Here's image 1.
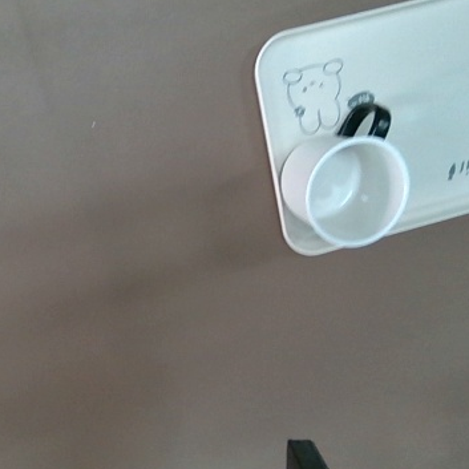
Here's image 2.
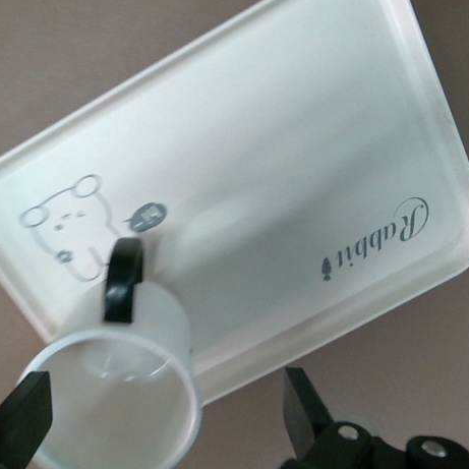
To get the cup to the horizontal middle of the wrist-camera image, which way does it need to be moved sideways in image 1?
left
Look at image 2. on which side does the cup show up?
left
